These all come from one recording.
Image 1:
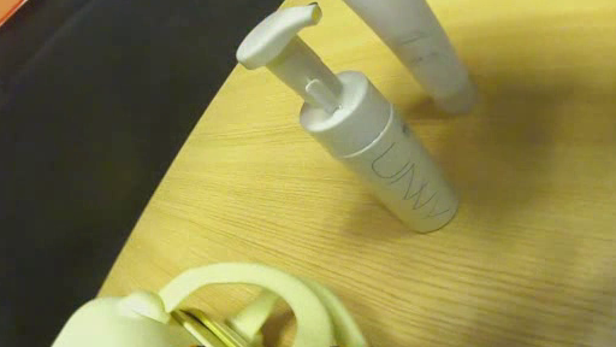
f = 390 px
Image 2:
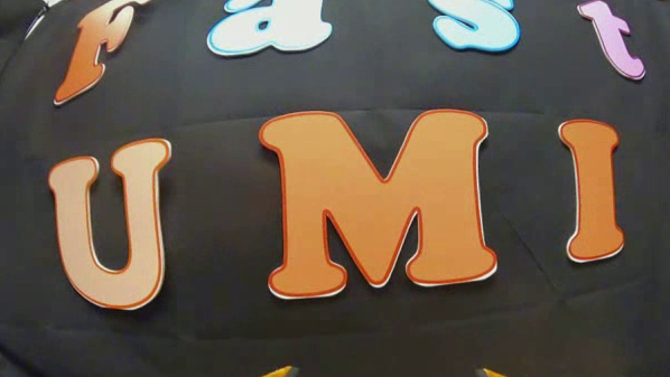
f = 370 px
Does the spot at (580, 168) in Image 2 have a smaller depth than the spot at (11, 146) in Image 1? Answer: Nope
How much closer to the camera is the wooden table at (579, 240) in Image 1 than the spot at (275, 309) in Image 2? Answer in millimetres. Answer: 390 mm
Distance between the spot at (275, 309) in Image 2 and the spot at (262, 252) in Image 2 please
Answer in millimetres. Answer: Roughly 116 mm
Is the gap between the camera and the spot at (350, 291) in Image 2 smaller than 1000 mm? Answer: Yep
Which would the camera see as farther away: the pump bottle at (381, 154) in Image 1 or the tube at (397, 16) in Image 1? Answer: The tube
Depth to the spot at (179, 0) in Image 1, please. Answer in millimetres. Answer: Roughly 621 mm
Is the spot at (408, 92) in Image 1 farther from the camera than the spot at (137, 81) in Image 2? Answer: Nope
